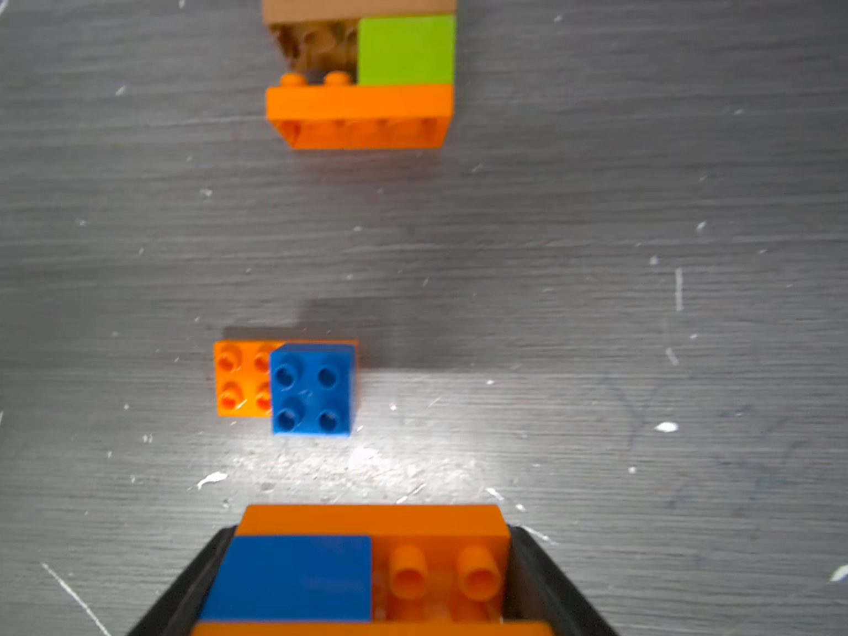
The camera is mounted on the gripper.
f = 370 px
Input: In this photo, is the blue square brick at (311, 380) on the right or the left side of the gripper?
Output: left
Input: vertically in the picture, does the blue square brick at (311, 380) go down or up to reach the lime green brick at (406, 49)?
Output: up
